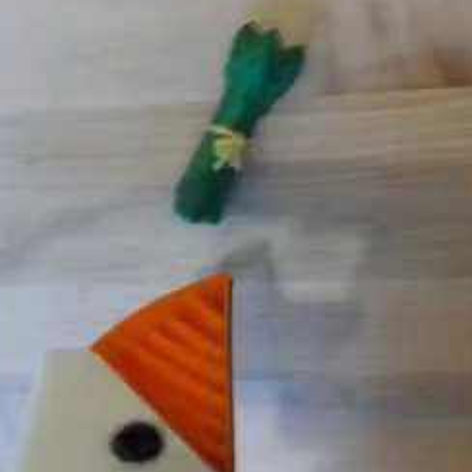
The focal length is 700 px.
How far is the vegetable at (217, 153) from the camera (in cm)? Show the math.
Physical span ≈ 9.7 cm
Opposite edges: (184, 220), (279, 31)
Apparent span = √((279 − 184)² + (220 − 31)²) = 212 px
Distance = focal length × physical span ÷ apparent span = 700 × 9.7 ÷ 212 = 32.0 cm
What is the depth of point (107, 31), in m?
0.358
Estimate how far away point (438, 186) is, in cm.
34.0
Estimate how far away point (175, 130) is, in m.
0.355
